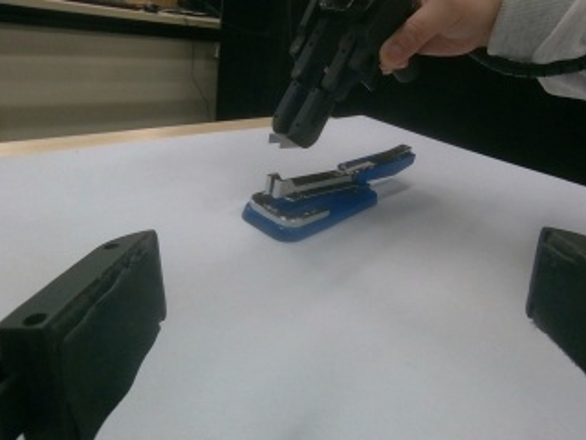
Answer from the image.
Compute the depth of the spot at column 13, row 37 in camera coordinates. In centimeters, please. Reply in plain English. The spot at column 13, row 37 is at a depth of 117.6 centimeters.
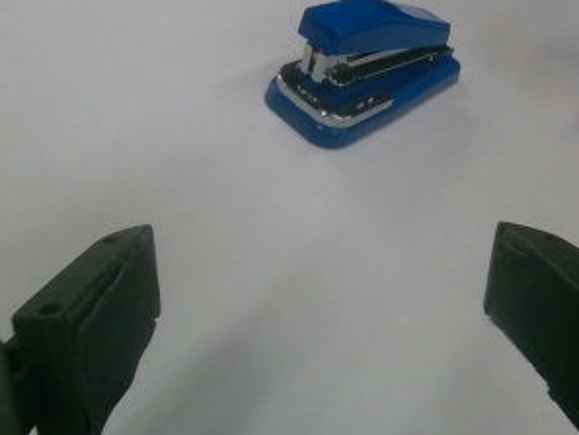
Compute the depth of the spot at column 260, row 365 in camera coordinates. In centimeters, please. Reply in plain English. The spot at column 260, row 365 is at a depth of 13.7 centimeters.
